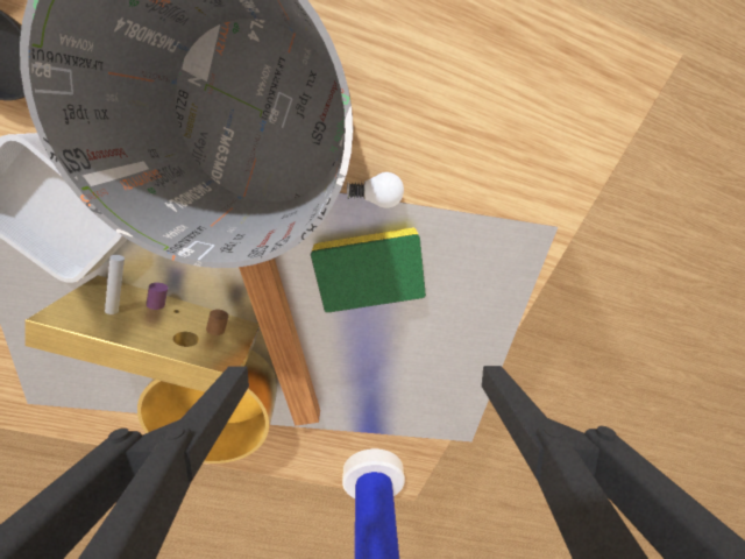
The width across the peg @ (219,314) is 1.8 centimetres.
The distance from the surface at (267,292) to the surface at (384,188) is 16.3 centimetres.
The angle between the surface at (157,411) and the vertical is 2°.
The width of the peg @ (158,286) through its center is 1.7 centimetres.
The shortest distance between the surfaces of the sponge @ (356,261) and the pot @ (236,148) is 4.4 centimetres.
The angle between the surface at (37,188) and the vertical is 90°.
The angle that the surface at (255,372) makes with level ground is 87°.
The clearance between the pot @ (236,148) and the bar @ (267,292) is 1.2 centimetres.
